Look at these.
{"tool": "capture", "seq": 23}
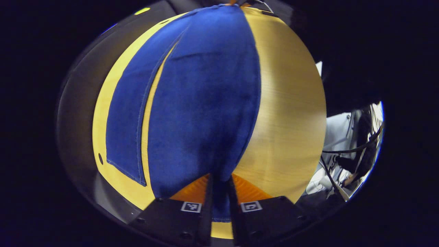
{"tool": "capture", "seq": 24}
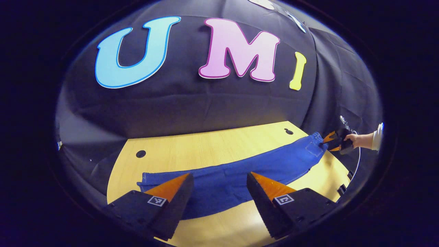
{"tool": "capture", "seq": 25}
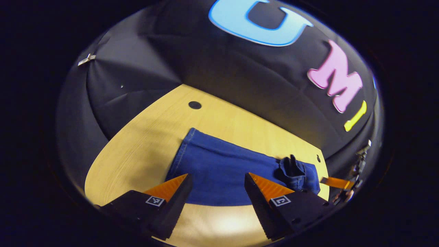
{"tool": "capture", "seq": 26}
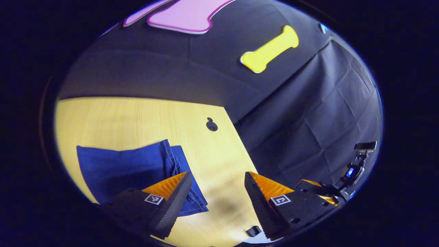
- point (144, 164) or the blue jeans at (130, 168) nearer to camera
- Should be the blue jeans at (130, 168).
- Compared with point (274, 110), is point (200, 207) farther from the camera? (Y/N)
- N.
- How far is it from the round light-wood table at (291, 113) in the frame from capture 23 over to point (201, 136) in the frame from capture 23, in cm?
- Straight line: 12.6 centimetres.
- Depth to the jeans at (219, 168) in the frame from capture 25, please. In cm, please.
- Close to 27.0 centimetres.
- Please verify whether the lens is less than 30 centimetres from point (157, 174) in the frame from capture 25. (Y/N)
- Y.
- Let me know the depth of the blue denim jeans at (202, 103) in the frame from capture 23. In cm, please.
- It's 14.3 centimetres away.
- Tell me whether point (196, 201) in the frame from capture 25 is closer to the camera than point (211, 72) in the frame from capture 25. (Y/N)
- Y.
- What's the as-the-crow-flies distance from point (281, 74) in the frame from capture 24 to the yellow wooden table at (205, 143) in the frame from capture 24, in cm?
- Estimated: 56.0 centimetres.
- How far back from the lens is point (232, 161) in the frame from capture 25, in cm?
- Around 29.4 centimetres.
